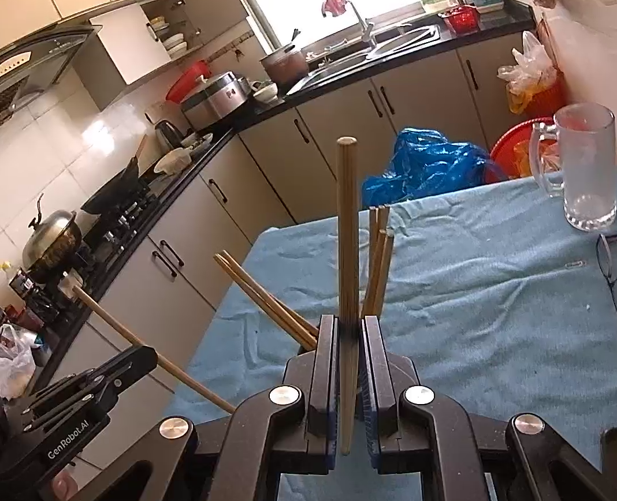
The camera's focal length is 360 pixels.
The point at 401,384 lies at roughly 8.7 cm from the camera.
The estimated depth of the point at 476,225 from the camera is 48.2 cm.
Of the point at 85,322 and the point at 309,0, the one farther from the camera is the point at 309,0.
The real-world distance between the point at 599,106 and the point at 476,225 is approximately 25.4 cm.
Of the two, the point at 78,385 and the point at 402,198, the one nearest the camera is the point at 78,385.
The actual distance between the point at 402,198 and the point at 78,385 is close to 82.8 cm.
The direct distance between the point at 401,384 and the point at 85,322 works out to 112.1 cm.
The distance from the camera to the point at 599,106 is 29.5 cm.
